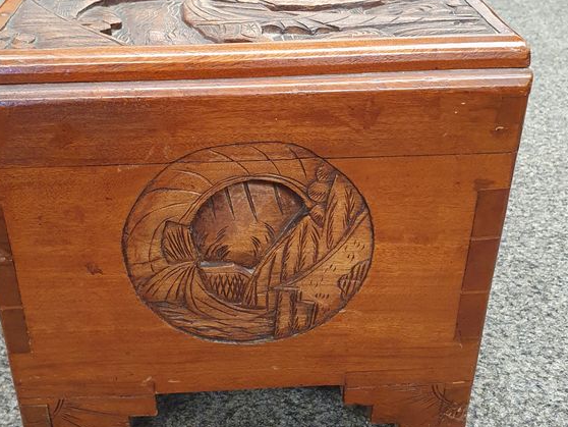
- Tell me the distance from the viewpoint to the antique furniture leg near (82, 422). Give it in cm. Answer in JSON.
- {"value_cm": 67.9}
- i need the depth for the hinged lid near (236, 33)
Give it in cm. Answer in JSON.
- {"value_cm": 62.4}
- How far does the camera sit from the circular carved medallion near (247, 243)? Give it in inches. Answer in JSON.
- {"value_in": 24.9}
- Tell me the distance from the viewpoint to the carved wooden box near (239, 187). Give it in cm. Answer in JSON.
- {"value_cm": 62.0}
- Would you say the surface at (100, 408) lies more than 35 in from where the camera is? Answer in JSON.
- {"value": false}
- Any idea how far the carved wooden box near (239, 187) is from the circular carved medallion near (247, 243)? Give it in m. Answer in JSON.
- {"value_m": 0.034}
